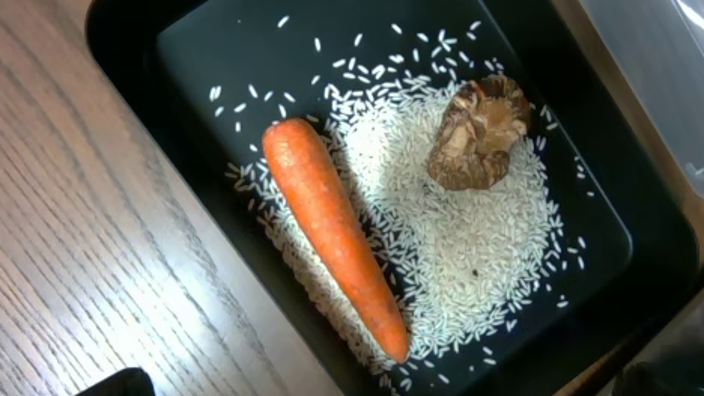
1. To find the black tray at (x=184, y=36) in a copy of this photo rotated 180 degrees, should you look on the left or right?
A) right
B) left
A)
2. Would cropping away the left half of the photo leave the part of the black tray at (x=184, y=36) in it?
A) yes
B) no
B)
